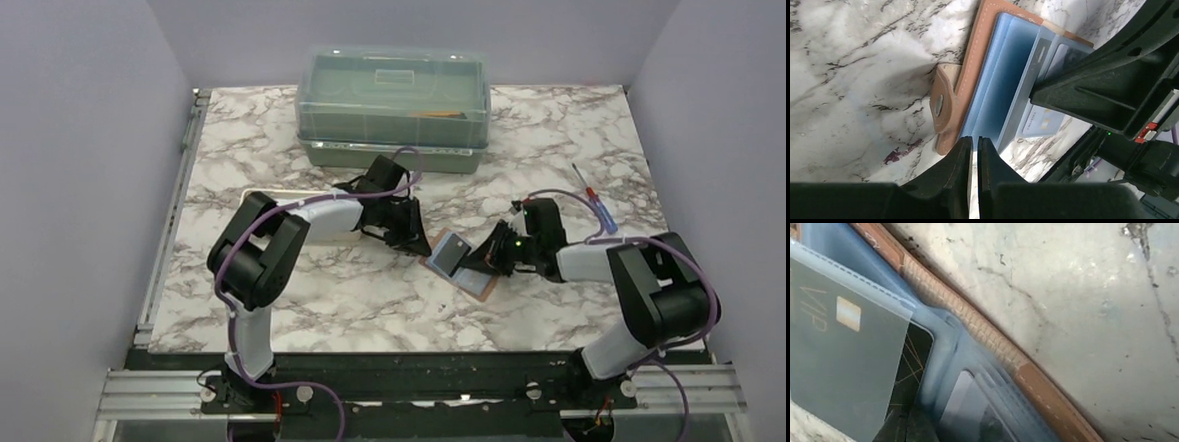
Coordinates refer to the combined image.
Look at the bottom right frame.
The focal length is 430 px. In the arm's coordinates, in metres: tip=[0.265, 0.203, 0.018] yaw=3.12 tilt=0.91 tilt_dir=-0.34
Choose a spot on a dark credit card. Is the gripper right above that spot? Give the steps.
Dark credit card: pixel (923, 353)
Going straight down, the gripper lands at: (928, 408)
Error right in the image ≈ 0.011 m
Error up in the image ≈ 0.033 m
Image right, in the arm's axes = (cos(yaw), sin(yaw)) = (cos(3.12), sin(3.12)) = (-1.000, 0.022)
Image up, in the arm's axes = (-sin(yaw), cos(yaw)) = (-0.022, -1.000)
Move = error right · image right + error up · image up = 0.011 · (-1.000, 0.022) + 0.033 · (-0.022, -1.000) = (-0.012, -0.033) m
New position = tip + move = (0.265, 0.203) + (-0.012, -0.033) = (0.253, 0.170) m
Distance to move = √((-0.012)² + (-0.033)²) = 0.035 m
Lined up (within 0.02 m)? 0.035 ≥ 0.02, so no
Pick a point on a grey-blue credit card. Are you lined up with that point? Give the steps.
Grey-blue credit card: pixel (839, 347)
Going straight down, the gripper lands at: (928, 408)
Error right in the image ≈ -0.022 m
Error up in the image ≈ 0.024 m
Image right, in the arm's axes = (cos(yaw), sin(yaw)) = (cos(3.12), sin(3.12)) = (-1.000, 0.022)
Image up, in the arm's axes = (-sin(yaw), cos(yaw)) = (-0.022, -1.000)
Move = error right · image right + error up · image up = -0.022 · (-1.000, 0.022) + 0.024 · (-0.022, -1.000) = (0.021, -0.024) m
New position = tip + move = (0.265, 0.203) + (0.021, -0.024) = (0.286, 0.179) m
Distance to move = √(0.021² + (-0.024)²) = 0.032 m
Lined up (within 0.02 m)? 0.032 ≥ 0.02, so no
